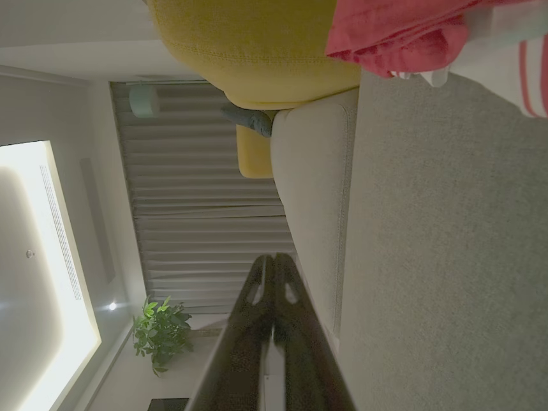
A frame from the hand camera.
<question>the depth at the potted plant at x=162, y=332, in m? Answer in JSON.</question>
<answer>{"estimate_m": 3.408}</answer>
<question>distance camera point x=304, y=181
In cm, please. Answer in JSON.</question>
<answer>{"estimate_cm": 87.3}</answer>
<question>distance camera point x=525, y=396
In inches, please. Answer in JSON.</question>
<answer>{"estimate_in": 5.2}</answer>
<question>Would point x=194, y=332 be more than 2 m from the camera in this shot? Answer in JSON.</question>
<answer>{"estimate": true}</answer>
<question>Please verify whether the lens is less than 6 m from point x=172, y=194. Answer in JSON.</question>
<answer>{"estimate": true}</answer>
